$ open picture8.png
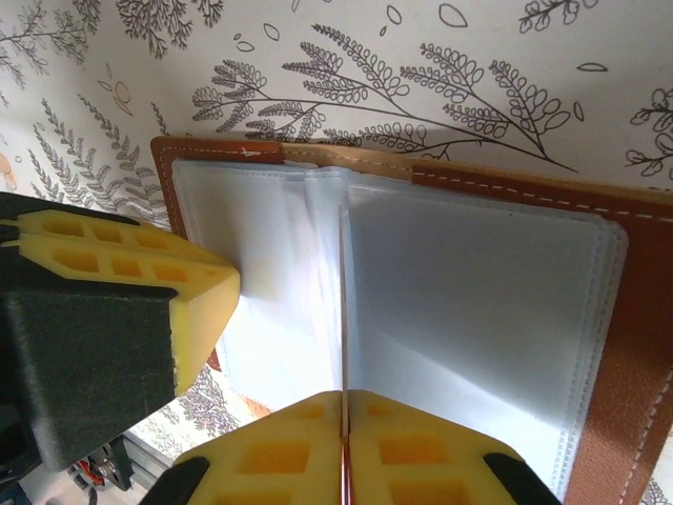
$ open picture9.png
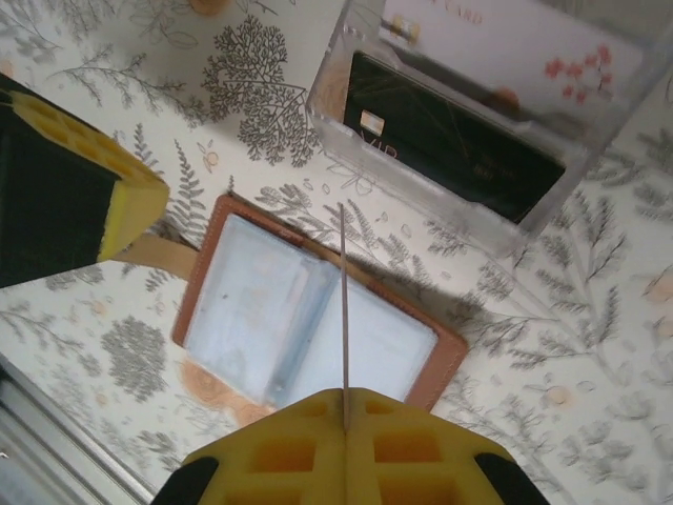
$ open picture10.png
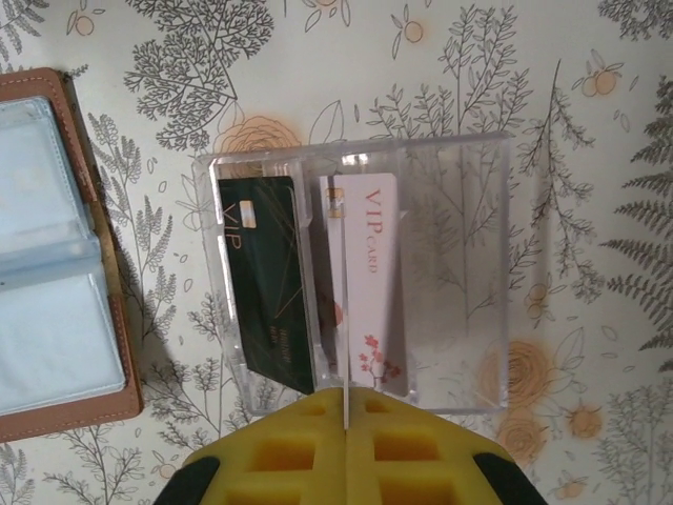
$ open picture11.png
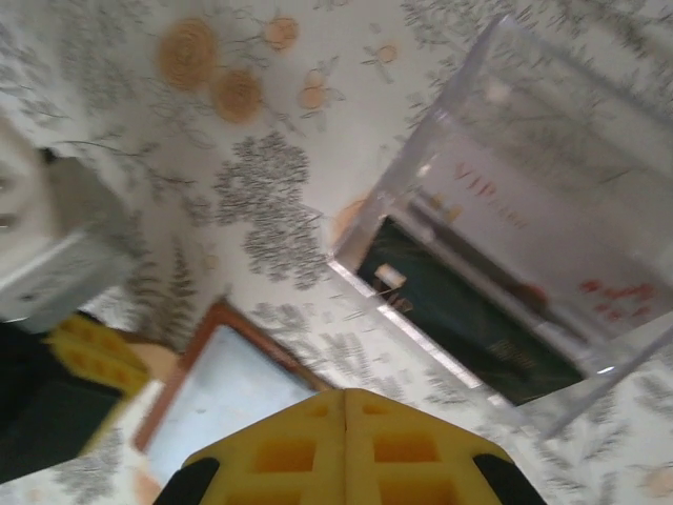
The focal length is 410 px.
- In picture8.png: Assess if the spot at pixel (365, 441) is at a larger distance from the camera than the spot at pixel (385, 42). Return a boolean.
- false
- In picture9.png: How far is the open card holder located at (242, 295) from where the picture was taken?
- Close to 9.2 inches.
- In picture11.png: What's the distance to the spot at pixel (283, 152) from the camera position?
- 8.4 inches, roughly.
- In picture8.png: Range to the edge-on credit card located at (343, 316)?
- The camera is 4.7 inches from the edge-on credit card located at (343, 316).
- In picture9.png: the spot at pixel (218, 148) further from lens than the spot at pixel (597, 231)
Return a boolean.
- true
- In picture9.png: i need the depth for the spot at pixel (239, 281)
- I'd say 9.2 inches.
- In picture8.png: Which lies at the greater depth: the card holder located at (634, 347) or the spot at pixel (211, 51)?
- Farther: the spot at pixel (211, 51)
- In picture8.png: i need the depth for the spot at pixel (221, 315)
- I'd say 5.2 inches.
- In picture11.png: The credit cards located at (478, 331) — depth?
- It's 6.2 inches away.
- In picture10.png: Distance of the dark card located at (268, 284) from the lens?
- It's roughly 6.6 inches from the lens.
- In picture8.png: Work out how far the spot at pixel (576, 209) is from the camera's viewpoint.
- Estimated at 3.3 inches.
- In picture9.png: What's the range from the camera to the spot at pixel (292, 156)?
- 8.7 inches, roughly.
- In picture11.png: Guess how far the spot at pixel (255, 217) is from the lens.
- Its depth is about 8.6 inches.
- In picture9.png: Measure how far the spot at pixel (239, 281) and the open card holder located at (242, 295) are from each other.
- Just about 0.3 inches.
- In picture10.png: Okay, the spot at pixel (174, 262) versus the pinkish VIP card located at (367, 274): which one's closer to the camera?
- The pinkish VIP card located at (367, 274), I think.
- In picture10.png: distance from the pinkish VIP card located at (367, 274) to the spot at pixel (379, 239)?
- ~0.6 inches
